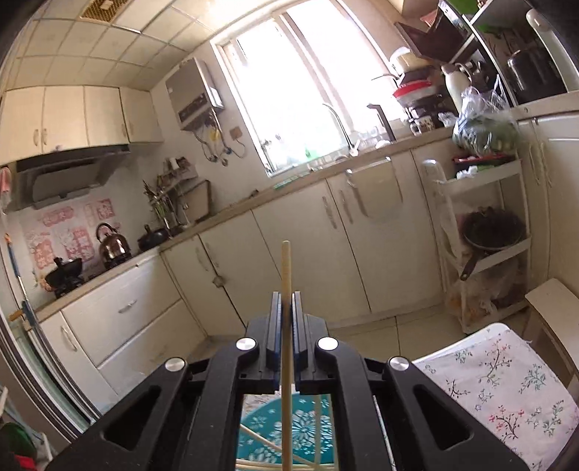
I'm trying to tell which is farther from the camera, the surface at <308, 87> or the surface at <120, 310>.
The surface at <308, 87>.

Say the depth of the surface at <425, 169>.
0.68 meters.

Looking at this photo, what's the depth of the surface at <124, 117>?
1.31 meters.

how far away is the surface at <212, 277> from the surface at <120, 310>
0.58 meters.

